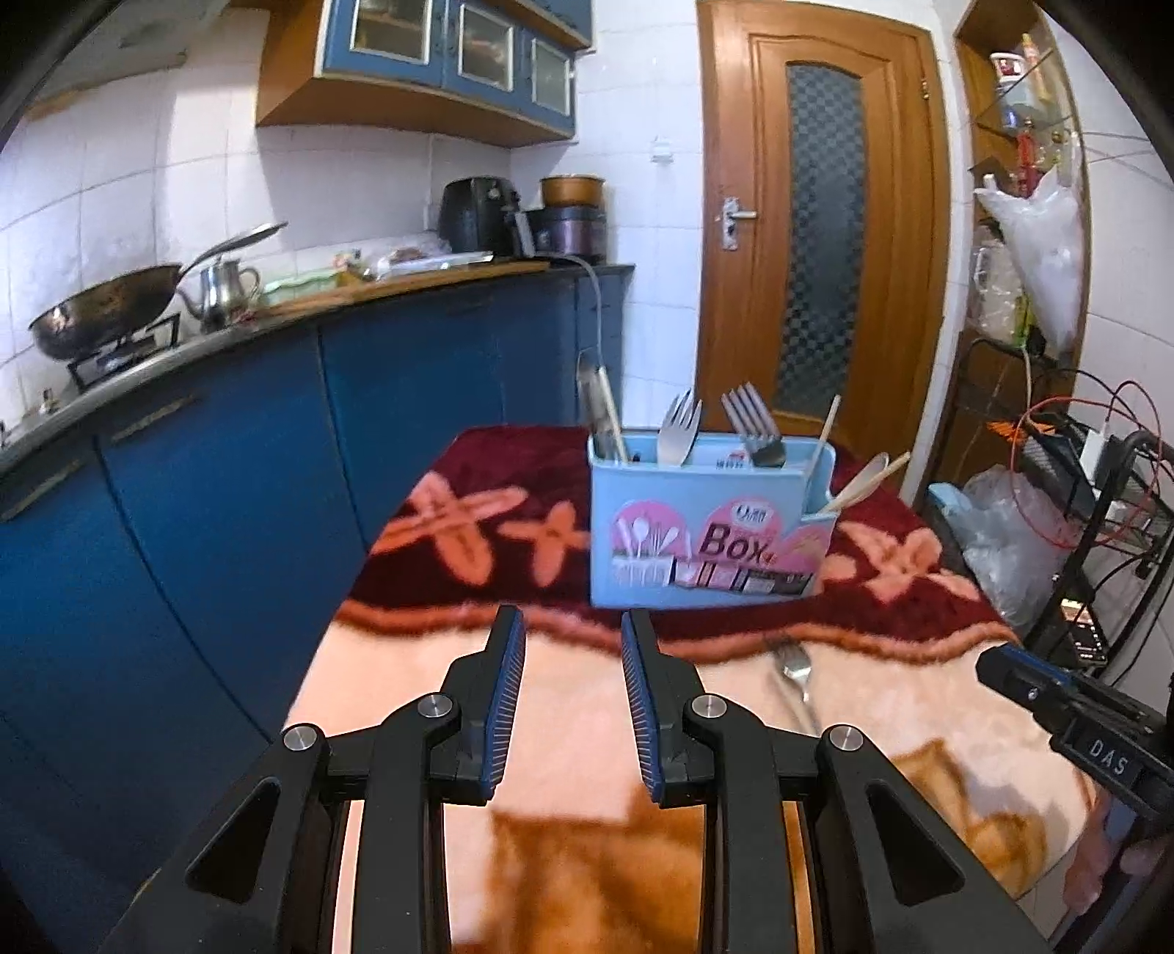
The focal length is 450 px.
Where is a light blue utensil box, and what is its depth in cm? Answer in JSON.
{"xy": [711, 531], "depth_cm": 29.7}
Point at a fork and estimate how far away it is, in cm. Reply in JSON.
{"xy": [748, 412], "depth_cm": 27.5}
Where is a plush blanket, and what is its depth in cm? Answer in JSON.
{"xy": [572, 862], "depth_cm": 17.1}
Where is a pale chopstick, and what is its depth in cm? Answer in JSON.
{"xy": [841, 501], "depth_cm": 29.8}
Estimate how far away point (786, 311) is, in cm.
128.3
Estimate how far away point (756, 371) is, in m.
1.418
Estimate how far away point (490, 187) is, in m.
1.032
